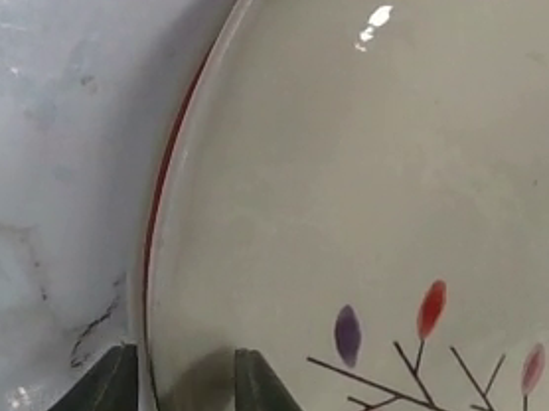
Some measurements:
I'd like to know the distance between pixel (263, 56) and pixel (222, 196).
A: 2.7 cm
B: 1.3 cm
A
What's the camera's distance to pixel (34, 299)?
A: 157.1 cm
B: 17.9 cm
C: 76.2 cm
D: 36.9 cm
B
what is the distance from camera to pixel (548, 180) minus the distance to pixel (263, 56)
A: 3.3 cm
B: 2.0 cm
A
Camera-to-pixel (76, 394) range?
A: 11.4 cm
B: 23.4 cm
A
What's the z-distance of pixel (459, 42) from the camera?
A: 16.1 cm
B: 34.4 cm
A
What's the range from the camera to pixel (542, 259)?
A: 33.7 cm
B: 18.1 cm
C: 9.7 cm
D: 63.0 cm
B
How far away does pixel (222, 196) sit from the point where this was shot?
A: 31.0 cm
B: 6.7 cm
C: 14.4 cm
C
If you stretched a string from pixel (34, 299) straight to pixel (76, 394), how long would it be?
A: 7.0 cm
B: 3.7 cm
A
